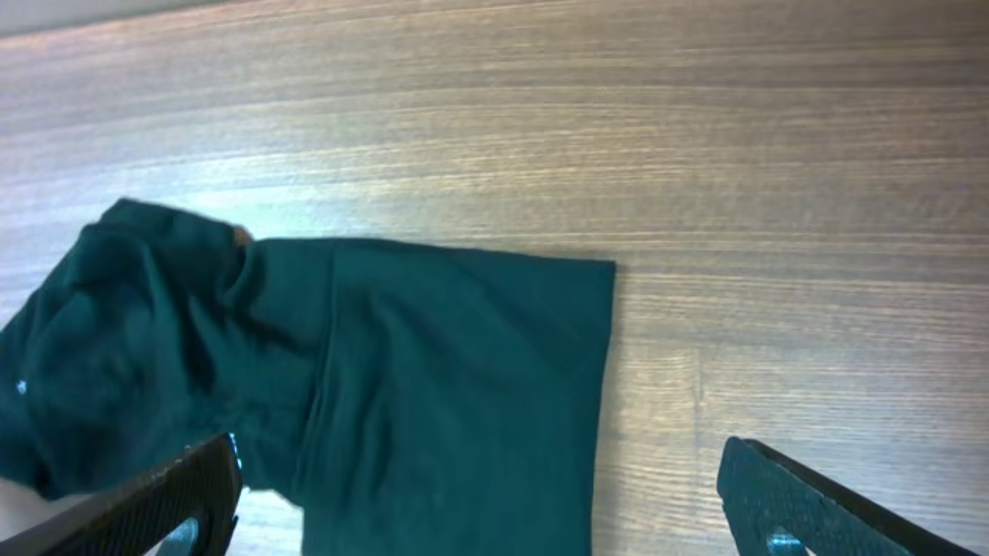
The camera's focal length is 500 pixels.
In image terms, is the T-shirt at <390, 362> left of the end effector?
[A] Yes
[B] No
A
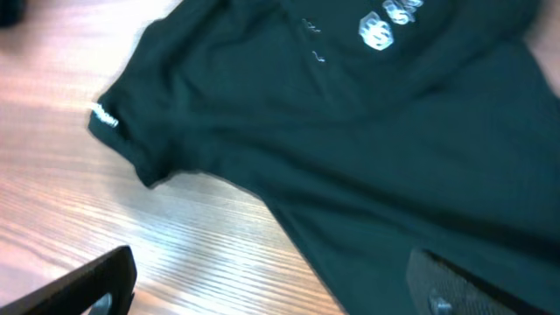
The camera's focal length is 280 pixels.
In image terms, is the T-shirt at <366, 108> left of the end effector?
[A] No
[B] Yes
A
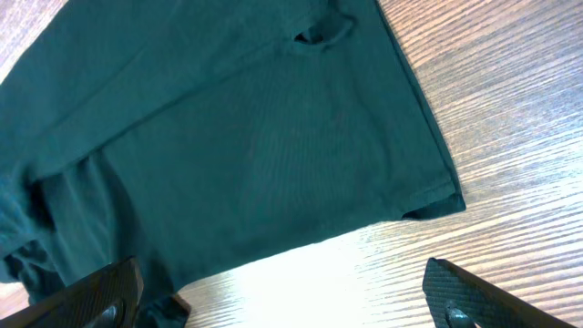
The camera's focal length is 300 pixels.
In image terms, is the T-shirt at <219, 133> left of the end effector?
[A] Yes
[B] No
A
